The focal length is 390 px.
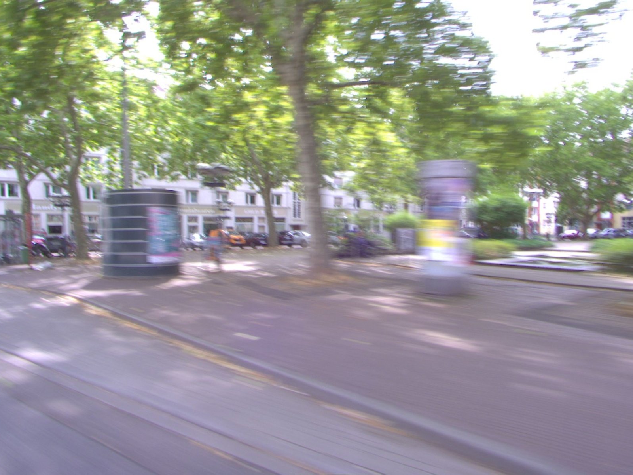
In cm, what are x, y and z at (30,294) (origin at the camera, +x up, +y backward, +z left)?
(-154, -1139, 806)

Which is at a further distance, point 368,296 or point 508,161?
point 508,161

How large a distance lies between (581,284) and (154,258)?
39.9 ft

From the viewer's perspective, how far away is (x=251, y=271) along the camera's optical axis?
1403 centimetres

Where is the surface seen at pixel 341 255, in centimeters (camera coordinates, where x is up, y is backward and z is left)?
(-82, -1836, -120)

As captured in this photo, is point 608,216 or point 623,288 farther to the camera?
point 608,216

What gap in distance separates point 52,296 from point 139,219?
309cm

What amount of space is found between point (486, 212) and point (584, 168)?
24430 millimetres

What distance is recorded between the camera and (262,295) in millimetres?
9167

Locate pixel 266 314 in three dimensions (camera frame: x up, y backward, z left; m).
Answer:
(-1.34, -7.04, 0.90)

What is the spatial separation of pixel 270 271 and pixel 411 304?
7132 mm

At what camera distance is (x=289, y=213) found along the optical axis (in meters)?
56.1

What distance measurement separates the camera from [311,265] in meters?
10.5

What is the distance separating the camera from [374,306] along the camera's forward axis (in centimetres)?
742

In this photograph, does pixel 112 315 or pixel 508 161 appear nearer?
pixel 112 315

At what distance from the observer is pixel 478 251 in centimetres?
1426

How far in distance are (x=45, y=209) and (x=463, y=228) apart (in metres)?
46.0

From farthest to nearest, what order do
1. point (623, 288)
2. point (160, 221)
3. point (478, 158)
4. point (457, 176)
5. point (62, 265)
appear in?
point (62, 265) → point (478, 158) → point (160, 221) → point (623, 288) → point (457, 176)

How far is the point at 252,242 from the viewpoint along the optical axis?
36727 millimetres

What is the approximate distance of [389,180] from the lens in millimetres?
18452

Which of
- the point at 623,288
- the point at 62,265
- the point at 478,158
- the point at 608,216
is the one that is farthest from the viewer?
the point at 608,216

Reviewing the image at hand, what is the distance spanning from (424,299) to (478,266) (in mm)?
6272

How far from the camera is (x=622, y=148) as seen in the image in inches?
1751
